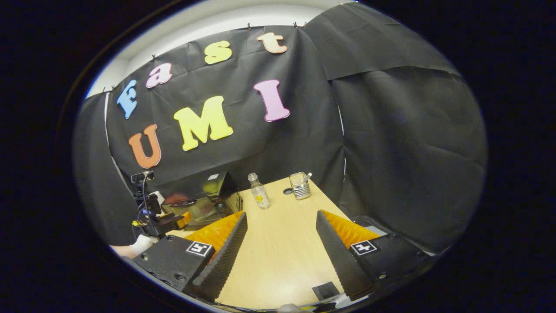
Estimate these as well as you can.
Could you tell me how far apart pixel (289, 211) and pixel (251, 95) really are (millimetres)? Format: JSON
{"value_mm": 756}
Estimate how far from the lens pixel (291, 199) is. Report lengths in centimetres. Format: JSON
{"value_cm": 61.5}
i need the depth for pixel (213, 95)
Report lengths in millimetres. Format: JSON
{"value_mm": 699}
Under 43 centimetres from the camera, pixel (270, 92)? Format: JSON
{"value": false}
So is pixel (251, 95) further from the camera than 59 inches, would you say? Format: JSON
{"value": false}
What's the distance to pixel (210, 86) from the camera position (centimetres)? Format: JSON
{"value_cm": 67.2}
